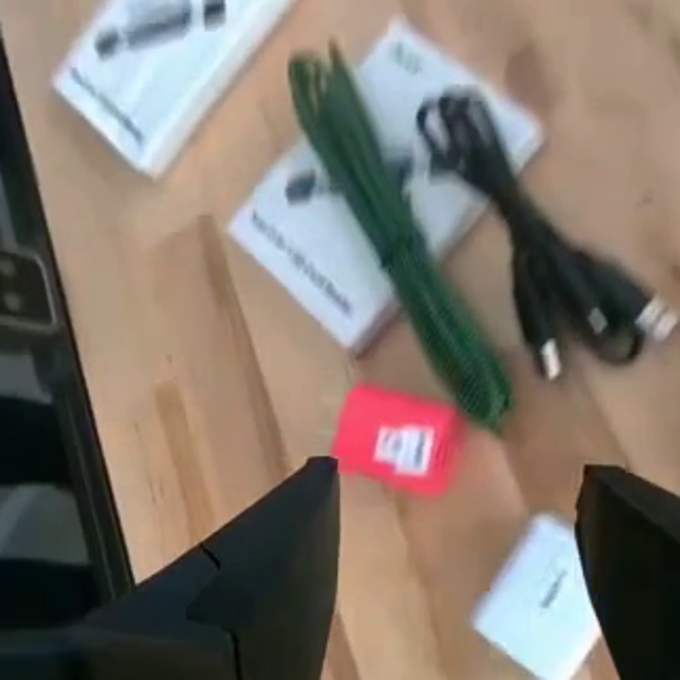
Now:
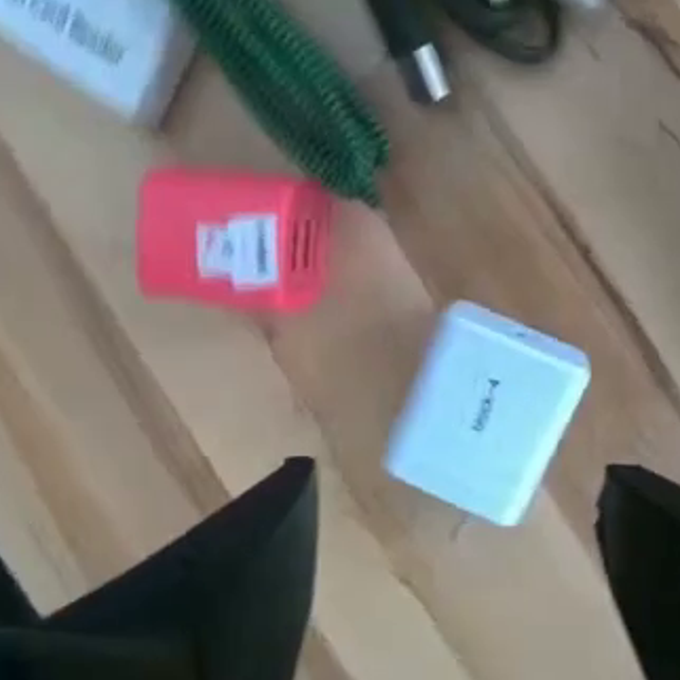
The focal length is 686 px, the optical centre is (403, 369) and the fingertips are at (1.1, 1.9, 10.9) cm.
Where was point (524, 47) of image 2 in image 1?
[615, 354]
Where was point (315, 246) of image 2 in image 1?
[450, 454]
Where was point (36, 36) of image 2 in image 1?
[299, 288]
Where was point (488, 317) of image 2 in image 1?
[565, 527]
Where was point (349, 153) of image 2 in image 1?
[488, 400]
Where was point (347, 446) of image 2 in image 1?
[442, 603]
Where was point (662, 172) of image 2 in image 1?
out of view
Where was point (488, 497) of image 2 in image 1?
[545, 662]
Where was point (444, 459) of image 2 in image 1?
[516, 624]
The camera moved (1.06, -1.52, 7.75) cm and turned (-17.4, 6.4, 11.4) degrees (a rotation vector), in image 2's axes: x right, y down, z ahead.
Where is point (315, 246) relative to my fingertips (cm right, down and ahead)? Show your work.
In image 1: (450, 454)
Lens distortion: small
With the camera's turn undone = (450, 454) rotated by (17.4, -6.4, -11.4) degrees = (368, 242)
Shift in x = 368 - 315 = 53 px
Pixels from centre = 368 - 403 = -35 px
Depth = (focal length * move right - pixels from centre * move ahead) / shift = (686 * 1.06 - (-35) * 7.75) / 53 = (727.16 - (-271.25)) / 53 = 998.41 / 53 = 18.8 cm
Right of the camera = (x - centre x) * depth / focal length = (315 - 403) * 18.8 / 686 = -2.4 cm
Down from the camera = (y - centre y) * depth / focal length = (246 - 369) * 18.8 / 686 = -3.4 cm
From the fingertips = (right, down, depth) - fingertips = (-2.4, -3.4, 18.8) - (1.1, 1.9, 10.9) = (-3.5, -5.3, 7.9) cm
Between the fingers? no
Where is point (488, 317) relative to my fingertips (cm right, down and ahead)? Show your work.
In image 1: (565, 527)
Lens distortion: small
With the camera's turn undone = (565, 527) rotated by (17.4, -6.4, -11.4) degrees = (490, 290)
Shift in y = 290 - 317 = -27 px
Pixels from centre = 290 - 369 = -79 px
Depth = (focal length * move down - pixels from centre * move ahead) / shift = (686 * (-1.52) - (-79) * 7.75) / (-27) = (-1042.72 - (-612.25)) / (-27) = -430.47 / (-27) = 15.9 cm
Right of the camera = (x - centre x) * depth / focal length = (488 - 403) * 15.9 / 686 = 2.0 cm
Down from the camera = (y - centre y) * depth / focal length = (317 - 369) * 15.9 / 686 = -1.2 cm
From the fingertips = (right, down, depth) - fingertips = (2.0, -1.2, 15.9) - (1.1, 1.9, 10.9) = (0.9, -3.1, 5.0) cm
Between the fingers? no
